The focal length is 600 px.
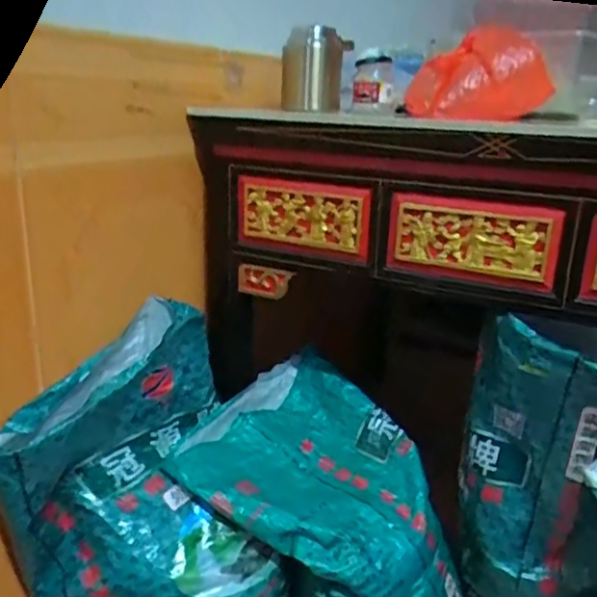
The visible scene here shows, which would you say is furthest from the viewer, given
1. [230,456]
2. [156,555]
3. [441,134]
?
[230,456]

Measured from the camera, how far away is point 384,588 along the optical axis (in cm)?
92.3

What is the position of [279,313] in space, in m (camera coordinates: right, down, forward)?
(-0.038, 0.031, 1.231)

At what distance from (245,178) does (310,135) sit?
16.1 centimetres

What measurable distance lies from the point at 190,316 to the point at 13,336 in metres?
0.289

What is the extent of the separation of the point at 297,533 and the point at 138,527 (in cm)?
24.9

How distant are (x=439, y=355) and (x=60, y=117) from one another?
0.737m

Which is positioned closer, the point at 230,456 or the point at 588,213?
the point at 588,213

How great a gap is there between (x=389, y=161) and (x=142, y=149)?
39.9 cm

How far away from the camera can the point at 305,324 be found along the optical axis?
4.006 ft

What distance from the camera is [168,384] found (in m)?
1.042

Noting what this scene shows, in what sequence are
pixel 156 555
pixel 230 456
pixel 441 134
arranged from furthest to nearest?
pixel 230 456 → pixel 156 555 → pixel 441 134

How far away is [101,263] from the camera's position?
0.998 meters

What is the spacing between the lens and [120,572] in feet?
2.995

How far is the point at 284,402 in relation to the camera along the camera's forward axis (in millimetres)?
1230

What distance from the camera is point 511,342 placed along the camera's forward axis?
836 millimetres

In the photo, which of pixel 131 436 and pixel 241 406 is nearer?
pixel 131 436

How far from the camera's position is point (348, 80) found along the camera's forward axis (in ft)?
3.762

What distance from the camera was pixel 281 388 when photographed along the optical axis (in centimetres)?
123.9

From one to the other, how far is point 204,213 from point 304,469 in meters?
0.506

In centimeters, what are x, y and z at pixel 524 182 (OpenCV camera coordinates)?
(30.4, -15.6, 81.0)

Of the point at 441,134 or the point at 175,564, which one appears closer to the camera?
the point at 441,134

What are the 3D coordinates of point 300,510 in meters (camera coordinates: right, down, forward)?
(0.004, 0.342, 0.967)
